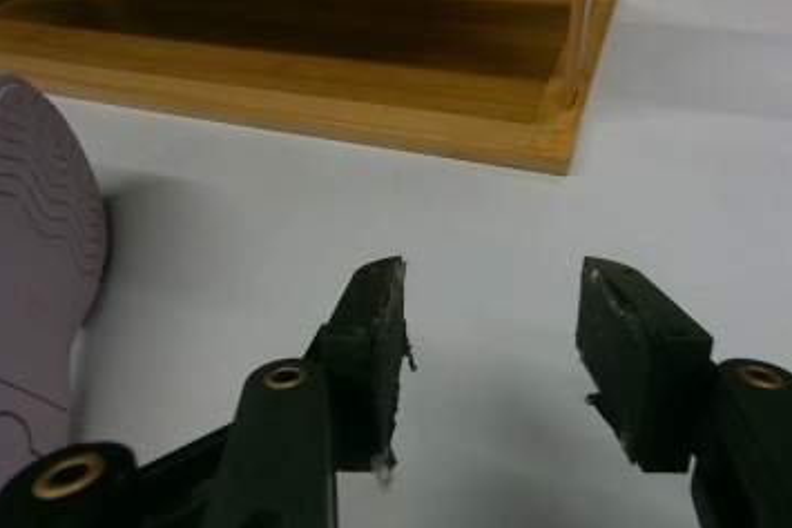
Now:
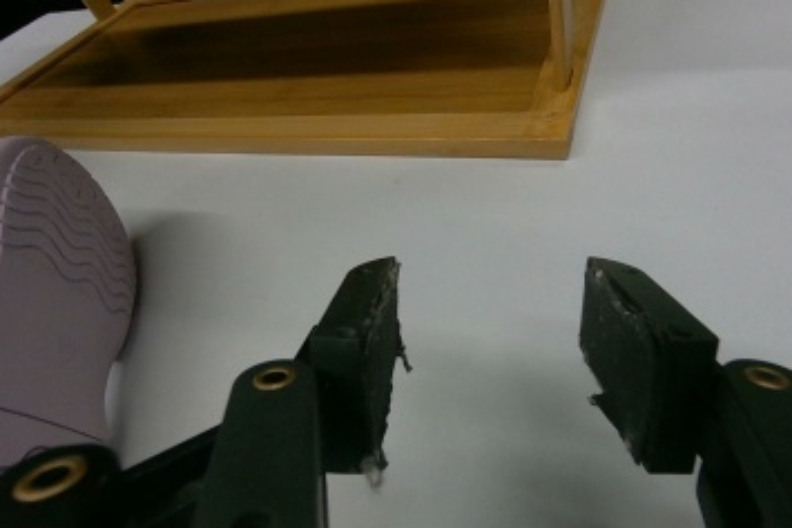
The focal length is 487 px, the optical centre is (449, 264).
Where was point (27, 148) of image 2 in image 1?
[9, 86]
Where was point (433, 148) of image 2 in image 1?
[436, 147]
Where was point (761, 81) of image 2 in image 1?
[749, 128]
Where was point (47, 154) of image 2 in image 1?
[28, 96]
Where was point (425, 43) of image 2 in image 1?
[431, 40]
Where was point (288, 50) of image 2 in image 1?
[287, 24]
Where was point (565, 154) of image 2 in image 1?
[565, 171]
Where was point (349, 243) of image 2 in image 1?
[343, 232]
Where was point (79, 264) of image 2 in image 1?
[55, 218]
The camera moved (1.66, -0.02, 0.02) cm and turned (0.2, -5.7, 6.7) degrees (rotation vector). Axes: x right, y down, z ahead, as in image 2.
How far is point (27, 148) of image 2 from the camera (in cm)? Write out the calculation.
Same point in image 1: (9, 86)
Lens distortion: small
Corrected for the turn = (9, 86) rotated by (-0.2, 5.7, -6.7) degrees = (75, 148)
Shift in x = 75 − 27 = 48 px
Pixels from centre = 75 − 449 = -374 px
Depth = (focal length × move right − pixels from centre × move ahead) ÷ shift = (487 × 1.66 − (-374) × 0.02) ÷ 48 = (808.42 − (-7.48)) ÷ 48 = 815.9 ÷ 48 = 17.0 cm
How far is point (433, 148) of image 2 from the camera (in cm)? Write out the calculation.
Same point in image 1: (436, 147)
Lens distortion: small
Corrected for the turn = (436, 147) rotated by (-0.2, 5.7, -6.7) degrees = (471, 148)
Shift in x = 471 − 433 = 38 px
Pixels from centre = 471 − 449 = 22 px
Depth = (focal length × move right − pixels from centre × move ahead) ÷ shift = (487 × 1.66 − 22 × 0.02) ÷ 38 = (808.42 − 0.44) ÷ 38 = 807.98 ÷ 38 = 21.3 cm
